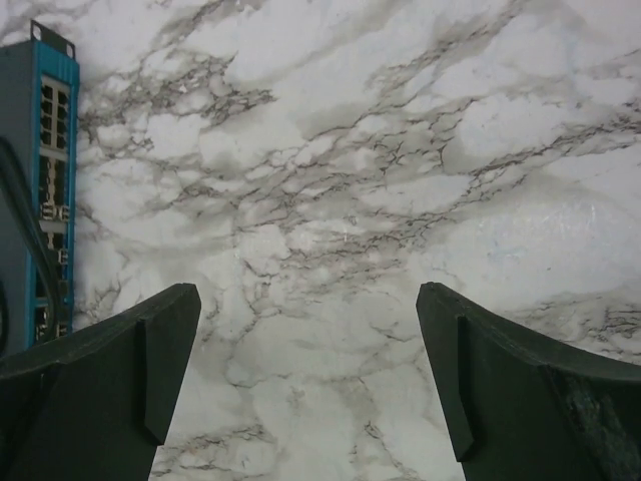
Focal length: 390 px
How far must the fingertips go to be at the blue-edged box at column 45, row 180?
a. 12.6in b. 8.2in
a
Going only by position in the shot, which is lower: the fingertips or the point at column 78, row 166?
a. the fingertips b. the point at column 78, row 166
a
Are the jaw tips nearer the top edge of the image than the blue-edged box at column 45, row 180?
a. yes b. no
b
